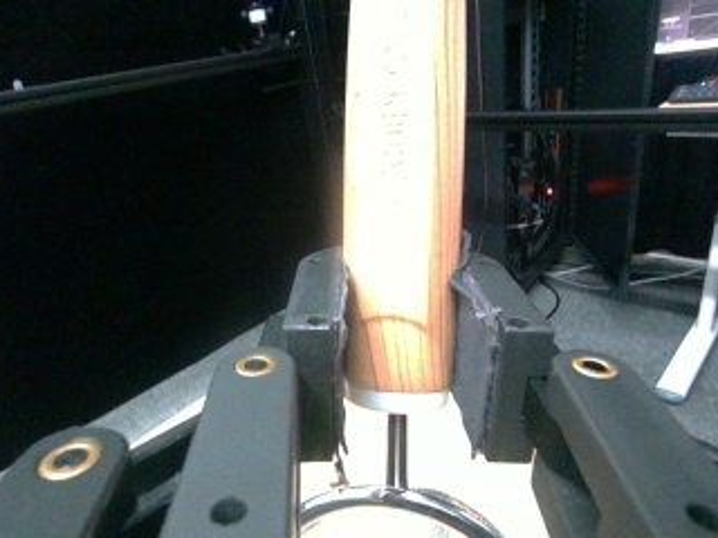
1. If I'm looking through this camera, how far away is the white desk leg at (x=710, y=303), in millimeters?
about 1486 millimeters
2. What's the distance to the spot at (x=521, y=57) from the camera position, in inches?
about 63.0 inches
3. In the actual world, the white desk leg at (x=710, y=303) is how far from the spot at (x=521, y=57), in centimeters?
about 96.3 centimeters
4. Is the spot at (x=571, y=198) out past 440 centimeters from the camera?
no
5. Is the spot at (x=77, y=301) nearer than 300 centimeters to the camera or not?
yes
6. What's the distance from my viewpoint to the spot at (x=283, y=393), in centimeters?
about 6.5 centimeters
